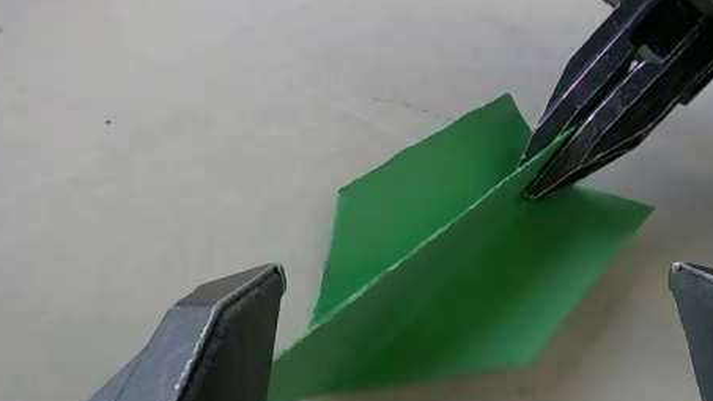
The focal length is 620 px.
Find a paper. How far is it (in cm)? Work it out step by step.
Location: (454, 275)
Edge pixels: (337, 210), (527, 362)
Size in pixels = √((527 - 337)² + (362 - 210)²) = 243 px
True size ≈ 7.4 cm
Distance from the camera = focal length × true size / size in pixels = 620 × 7.4 / 243 = 18.9 cm
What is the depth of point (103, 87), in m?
0.220
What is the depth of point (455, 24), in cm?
26.7
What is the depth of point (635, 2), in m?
0.185
